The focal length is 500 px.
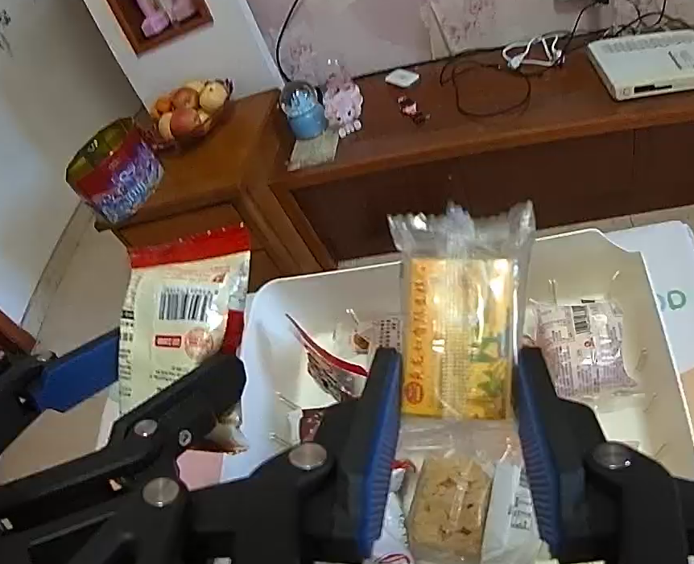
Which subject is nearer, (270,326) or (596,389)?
(596,389)

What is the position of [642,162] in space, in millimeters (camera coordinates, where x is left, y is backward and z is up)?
(-674, -963, 273)

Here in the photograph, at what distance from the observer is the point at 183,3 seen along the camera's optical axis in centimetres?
112.1

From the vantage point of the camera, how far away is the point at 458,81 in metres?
1.14

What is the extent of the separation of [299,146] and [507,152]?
516 millimetres

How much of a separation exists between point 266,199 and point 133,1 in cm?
70.9

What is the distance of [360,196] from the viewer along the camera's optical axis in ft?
3.89

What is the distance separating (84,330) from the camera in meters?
1.73

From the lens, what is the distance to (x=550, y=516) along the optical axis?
7.1 centimetres

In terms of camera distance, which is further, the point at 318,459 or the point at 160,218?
the point at 160,218

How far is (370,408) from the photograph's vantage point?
9.8 cm

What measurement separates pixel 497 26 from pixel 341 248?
74.1cm

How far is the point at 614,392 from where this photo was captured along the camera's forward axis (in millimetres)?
312

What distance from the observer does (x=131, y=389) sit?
16.5 centimetres

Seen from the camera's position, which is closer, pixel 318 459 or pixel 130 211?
pixel 318 459

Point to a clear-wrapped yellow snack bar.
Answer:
(460, 332)

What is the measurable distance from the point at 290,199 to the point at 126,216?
416 millimetres

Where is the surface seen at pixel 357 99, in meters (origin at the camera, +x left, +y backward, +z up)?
(-0.016, -1.182, 0.456)
